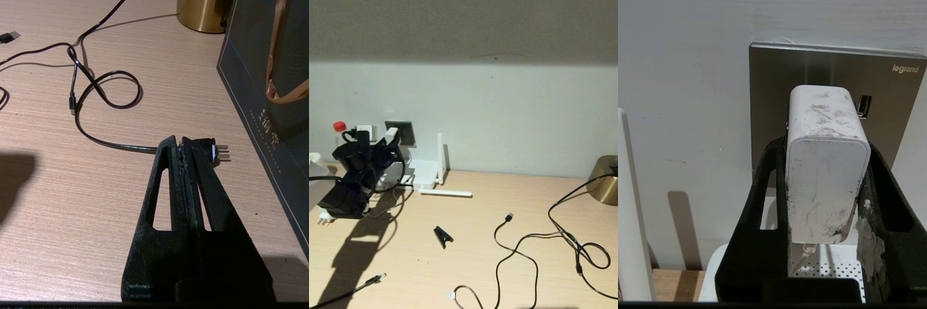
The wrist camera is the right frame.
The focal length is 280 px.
Longest visible extent of the white adapter at (827, 171)?
~7.1 cm
Can you tell how far the dark grey wall socket at (838, 73) is from the camera?
~14.7 cm
teleop here, will the white adapter at (827, 171) fit between the pads at 4 cm open? Yes or no?
yes
How distant is the white adapter at (827, 171) from the dark grey wall socket at (838, 73)?
~6.7 cm
